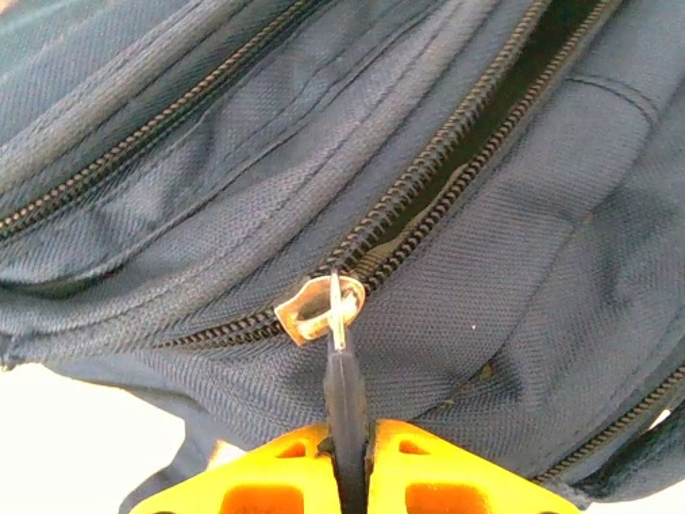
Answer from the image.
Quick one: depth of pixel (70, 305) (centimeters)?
11.6 centimeters
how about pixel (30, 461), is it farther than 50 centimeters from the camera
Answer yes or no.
no
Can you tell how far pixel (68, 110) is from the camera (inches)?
4.3 inches
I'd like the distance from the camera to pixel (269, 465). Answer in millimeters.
74 millimeters
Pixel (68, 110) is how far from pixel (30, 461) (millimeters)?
301 millimeters
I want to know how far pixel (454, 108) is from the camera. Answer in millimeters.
113 millimeters
